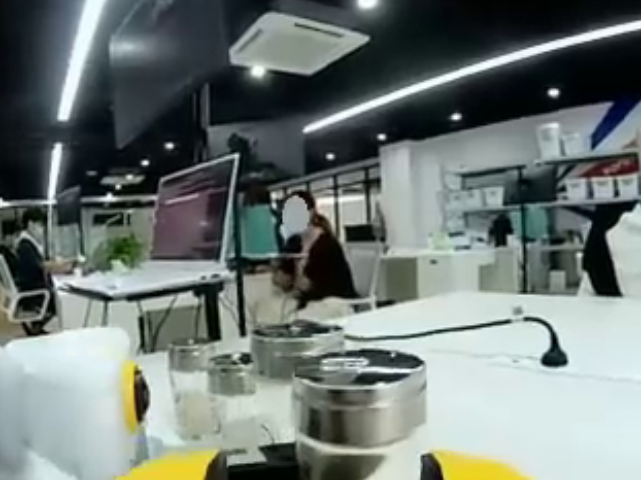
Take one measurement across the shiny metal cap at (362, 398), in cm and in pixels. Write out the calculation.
Actual size ≈ 4.9 cm
Opposite edges: (295, 398), (425, 398)
Size in pixels = 425 - 295 = 130 px
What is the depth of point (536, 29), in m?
3.434
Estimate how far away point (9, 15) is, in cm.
234.7
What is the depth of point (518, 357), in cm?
55.1
